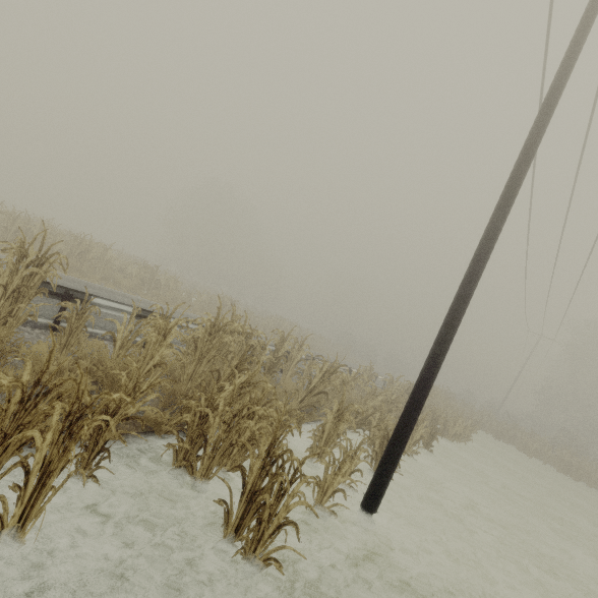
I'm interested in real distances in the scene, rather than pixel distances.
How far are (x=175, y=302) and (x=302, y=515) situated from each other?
17.2m

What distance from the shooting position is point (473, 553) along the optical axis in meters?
6.59

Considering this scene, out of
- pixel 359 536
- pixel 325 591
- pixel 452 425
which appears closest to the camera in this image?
pixel 325 591

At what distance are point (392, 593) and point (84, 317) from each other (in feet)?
20.4

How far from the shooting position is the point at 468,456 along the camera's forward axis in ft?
56.2

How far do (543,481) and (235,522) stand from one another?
2385cm

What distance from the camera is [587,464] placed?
21262 millimetres

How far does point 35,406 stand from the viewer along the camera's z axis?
2965 mm

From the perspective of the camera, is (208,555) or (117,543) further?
(208,555)

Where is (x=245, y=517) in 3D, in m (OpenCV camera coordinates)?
(-0.60, 2.46, 3.61)

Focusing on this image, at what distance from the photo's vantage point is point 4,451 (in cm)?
297

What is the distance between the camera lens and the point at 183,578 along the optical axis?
3244 mm

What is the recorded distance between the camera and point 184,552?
3.54 meters

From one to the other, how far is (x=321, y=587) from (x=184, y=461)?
7.57ft

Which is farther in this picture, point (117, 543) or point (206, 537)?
point (206, 537)

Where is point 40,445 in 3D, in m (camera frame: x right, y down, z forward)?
(-2.07, 1.18, 2.61)

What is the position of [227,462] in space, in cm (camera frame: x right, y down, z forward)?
(-99, 227, 447)

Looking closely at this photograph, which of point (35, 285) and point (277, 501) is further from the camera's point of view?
point (35, 285)

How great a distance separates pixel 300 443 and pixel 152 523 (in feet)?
15.2

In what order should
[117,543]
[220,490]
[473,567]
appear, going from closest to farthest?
[117,543] < [220,490] < [473,567]

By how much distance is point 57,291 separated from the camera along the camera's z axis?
662 centimetres
